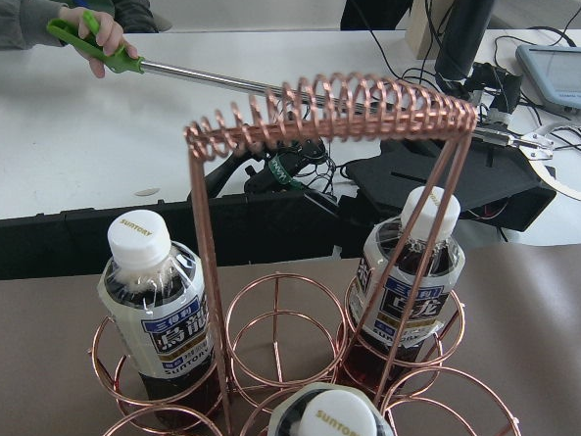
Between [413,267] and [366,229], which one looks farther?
[366,229]

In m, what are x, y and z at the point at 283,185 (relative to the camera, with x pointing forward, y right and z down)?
(0.611, -0.009, -0.043)

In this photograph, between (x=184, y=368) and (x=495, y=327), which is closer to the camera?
(x=184, y=368)

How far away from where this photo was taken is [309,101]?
0.222m

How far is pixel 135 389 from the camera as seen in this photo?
39.9 cm

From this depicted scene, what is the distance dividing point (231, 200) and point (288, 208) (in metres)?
0.066

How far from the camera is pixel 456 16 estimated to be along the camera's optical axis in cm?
86.5

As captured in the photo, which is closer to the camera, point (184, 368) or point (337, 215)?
point (184, 368)

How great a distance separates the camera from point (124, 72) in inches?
33.38

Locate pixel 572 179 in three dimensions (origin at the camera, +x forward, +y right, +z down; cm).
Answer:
(76.9, 47.5, -6.4)

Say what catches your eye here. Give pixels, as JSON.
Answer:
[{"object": "copper rack", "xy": [330, 95]}, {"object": "tea", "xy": [336, 428]}]

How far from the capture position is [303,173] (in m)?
0.665

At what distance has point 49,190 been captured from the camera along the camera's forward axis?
0.658 meters

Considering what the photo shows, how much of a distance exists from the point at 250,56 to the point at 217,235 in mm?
518

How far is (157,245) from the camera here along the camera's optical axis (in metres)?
0.255

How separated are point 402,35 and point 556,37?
1.173 feet

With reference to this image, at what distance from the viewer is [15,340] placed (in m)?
0.417

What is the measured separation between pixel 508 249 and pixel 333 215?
0.671 ft
